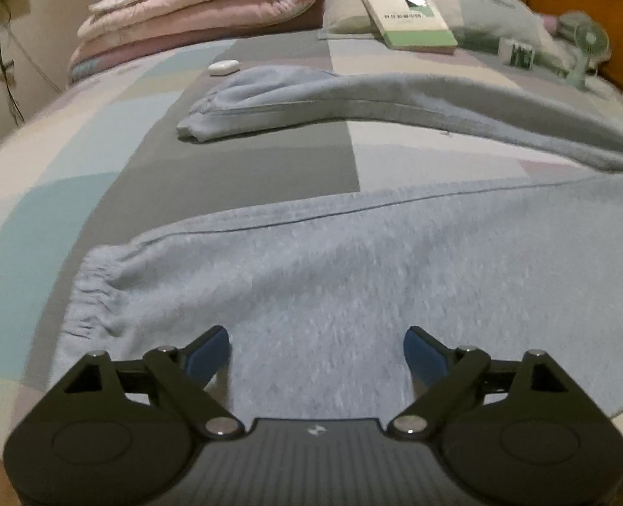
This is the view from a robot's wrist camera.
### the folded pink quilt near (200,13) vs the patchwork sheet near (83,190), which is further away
The folded pink quilt is further.

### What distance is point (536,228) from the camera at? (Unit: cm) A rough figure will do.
About 20 cm.

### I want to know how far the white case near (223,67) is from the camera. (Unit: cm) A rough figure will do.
That's 46 cm.

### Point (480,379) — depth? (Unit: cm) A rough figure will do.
I'd say 8 cm.

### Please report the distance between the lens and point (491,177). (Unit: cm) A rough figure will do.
Point (491,177) sits about 24 cm away.

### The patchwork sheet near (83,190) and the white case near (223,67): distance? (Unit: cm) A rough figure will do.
I get 33 cm.

